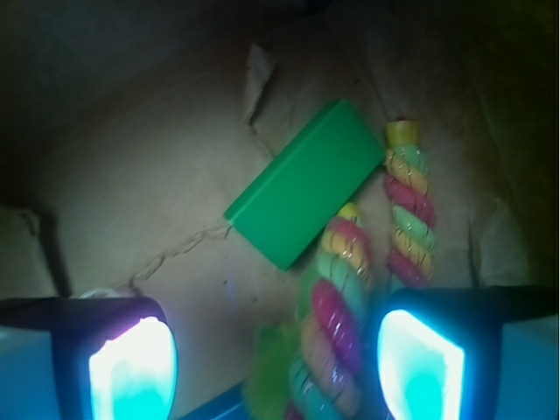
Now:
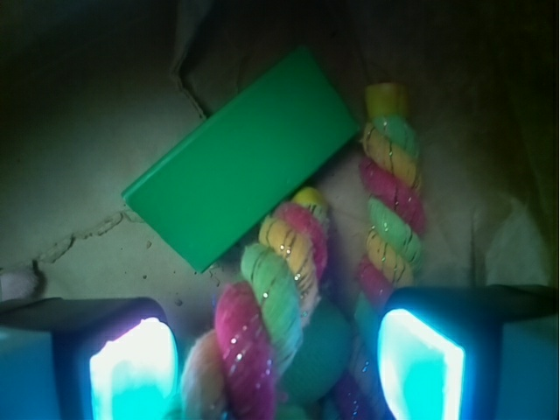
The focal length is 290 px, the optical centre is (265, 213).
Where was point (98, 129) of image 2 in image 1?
[175, 168]
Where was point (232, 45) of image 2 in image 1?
[282, 96]
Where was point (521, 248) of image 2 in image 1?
[506, 232]
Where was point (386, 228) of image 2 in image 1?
[409, 227]
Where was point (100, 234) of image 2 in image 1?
[185, 251]
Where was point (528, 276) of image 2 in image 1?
[512, 252]
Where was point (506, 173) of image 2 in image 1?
[491, 180]
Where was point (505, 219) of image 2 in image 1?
[492, 212]
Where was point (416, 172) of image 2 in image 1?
[428, 185]
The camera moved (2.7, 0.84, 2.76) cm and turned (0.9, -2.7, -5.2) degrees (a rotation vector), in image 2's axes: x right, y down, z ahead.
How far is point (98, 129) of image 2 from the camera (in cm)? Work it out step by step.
Same point in image 1: (175, 168)
Lens distortion: too large to triangulate
Estimated depth ≈ 9.8 cm
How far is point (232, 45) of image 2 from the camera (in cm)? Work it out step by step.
Same point in image 1: (282, 96)
Lens distortion: small
With the camera's turn undone = (282, 96) rotated by (-0.9, 2.7, 5.2) degrees = (306, 103)
Shift in x = 306 - 232 = 74 px
Pixels from centre = 306 - 265 = 41 px
Depth = (focal length * move right - pixels from centre * move ahead) / shift = (290 * 2.7 - 41 * 2.76) / 74 = (783 - 113.16) / 74 = 669.84 / 74 = 9.1 cm
